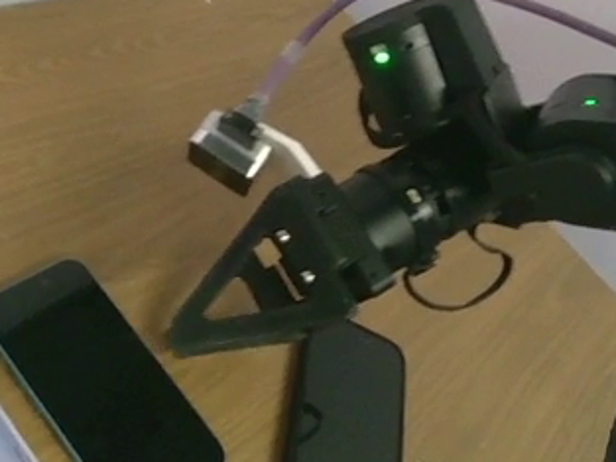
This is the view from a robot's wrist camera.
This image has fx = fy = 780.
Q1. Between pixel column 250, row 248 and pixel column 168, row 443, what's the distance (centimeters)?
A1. 12.9cm.

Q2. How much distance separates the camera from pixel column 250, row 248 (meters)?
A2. 0.349m.

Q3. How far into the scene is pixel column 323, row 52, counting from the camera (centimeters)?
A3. 74.6cm.

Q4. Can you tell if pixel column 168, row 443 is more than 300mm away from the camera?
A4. Yes.

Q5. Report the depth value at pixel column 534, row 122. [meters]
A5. 0.401m.

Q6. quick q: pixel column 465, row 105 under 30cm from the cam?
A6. No.

